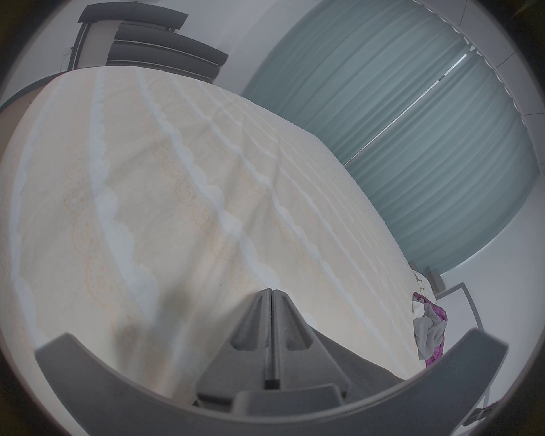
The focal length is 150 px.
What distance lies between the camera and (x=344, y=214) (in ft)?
1.125

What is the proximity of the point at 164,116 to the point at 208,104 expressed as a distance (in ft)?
0.444

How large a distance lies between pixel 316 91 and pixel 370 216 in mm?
1552

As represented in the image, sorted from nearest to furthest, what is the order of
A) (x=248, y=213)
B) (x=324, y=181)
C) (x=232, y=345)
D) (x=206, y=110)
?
(x=232, y=345) → (x=248, y=213) → (x=206, y=110) → (x=324, y=181)

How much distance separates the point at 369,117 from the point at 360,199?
112.2 cm

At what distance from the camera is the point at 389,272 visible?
36.8 cm

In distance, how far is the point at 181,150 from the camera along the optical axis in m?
0.127

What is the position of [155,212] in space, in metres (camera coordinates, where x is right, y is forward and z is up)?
(-0.079, 0.083, 0.003)

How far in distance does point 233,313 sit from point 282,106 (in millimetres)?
2072

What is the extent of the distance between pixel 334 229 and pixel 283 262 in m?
0.155

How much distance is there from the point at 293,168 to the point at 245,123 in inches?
5.58

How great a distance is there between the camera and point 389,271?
371mm

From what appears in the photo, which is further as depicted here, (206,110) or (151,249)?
(206,110)

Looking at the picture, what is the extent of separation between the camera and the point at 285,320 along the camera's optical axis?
6.6 cm

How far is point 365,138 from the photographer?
1204 mm

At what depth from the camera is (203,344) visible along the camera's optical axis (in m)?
0.061

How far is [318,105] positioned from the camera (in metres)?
1.342

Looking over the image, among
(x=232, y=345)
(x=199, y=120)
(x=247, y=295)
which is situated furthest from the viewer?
(x=199, y=120)

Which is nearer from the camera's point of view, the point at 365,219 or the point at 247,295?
the point at 247,295

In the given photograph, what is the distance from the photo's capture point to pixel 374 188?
128.2cm

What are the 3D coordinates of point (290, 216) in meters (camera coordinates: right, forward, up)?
(0.023, 0.183, 0.001)

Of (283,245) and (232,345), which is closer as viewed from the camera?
(232,345)

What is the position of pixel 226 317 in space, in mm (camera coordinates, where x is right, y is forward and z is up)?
(-28, 79, -62)
